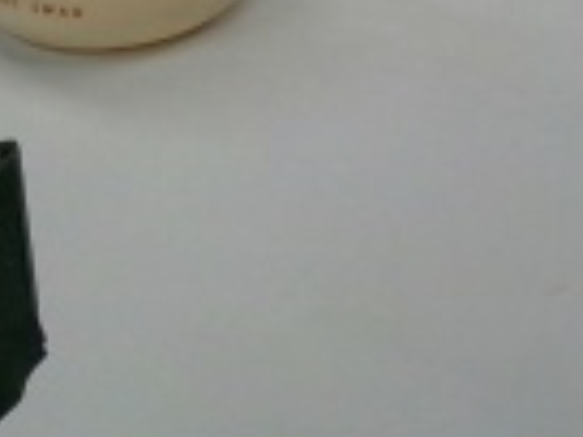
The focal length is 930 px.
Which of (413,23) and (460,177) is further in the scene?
(413,23)

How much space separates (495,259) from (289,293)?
0.173 ft

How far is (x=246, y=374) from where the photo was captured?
0.21 metres

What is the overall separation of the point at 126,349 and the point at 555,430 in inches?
3.77

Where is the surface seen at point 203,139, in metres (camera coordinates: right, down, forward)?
(-0.026, -0.024, 0.282)

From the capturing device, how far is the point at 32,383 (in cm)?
21.1

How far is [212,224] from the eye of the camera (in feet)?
0.82

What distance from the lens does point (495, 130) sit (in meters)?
0.28

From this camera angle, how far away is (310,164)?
26.9cm

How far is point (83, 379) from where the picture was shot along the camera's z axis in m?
0.21

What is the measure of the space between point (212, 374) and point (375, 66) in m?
0.14

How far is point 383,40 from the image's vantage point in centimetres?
32.4

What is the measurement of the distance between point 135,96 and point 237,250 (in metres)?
0.09

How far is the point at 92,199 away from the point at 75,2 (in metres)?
0.08

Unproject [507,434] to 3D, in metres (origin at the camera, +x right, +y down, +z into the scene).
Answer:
(0.045, 0.044, 0.194)

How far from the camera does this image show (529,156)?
26.7cm

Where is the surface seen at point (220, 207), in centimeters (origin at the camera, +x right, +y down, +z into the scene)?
(-1.9, -0.3, 25.6)

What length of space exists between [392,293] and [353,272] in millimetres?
12

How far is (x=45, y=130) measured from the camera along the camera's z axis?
11.35 inches
